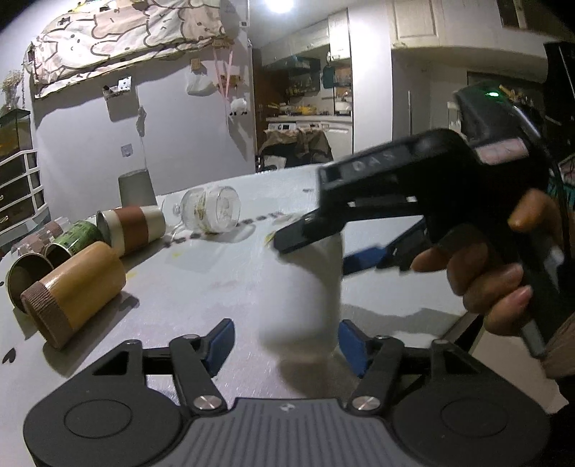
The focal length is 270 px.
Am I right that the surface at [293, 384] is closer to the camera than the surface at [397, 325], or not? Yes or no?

yes

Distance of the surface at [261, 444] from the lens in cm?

4.9 cm

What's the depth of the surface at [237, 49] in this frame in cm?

102.5 cm

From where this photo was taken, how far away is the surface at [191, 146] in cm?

118.0 cm

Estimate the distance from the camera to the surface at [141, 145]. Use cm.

104.7 cm

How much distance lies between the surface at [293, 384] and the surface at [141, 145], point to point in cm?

127.7 cm

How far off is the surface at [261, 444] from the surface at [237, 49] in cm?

150.5 cm

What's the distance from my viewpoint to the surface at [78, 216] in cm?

100.0 cm

